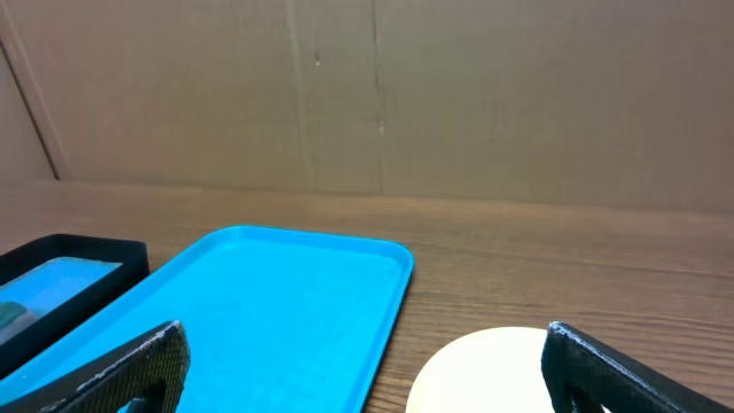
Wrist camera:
<question>tool tip to the small blue tray located at (283, 297), distance please
(in meters) Format: JSON</question>
<answer>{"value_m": 0.330}</answer>
